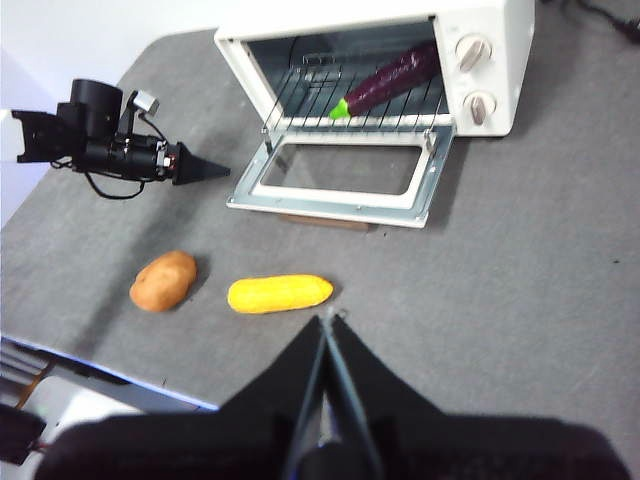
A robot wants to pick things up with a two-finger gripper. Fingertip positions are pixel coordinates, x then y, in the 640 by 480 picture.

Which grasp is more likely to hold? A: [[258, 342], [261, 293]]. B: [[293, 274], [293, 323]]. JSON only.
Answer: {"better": "B", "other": "finger_hits_object"}

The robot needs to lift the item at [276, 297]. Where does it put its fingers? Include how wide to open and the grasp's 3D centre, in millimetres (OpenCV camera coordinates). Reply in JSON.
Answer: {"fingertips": [[274, 329], [279, 272]], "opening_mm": 78, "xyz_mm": [-63, 76, 558]}

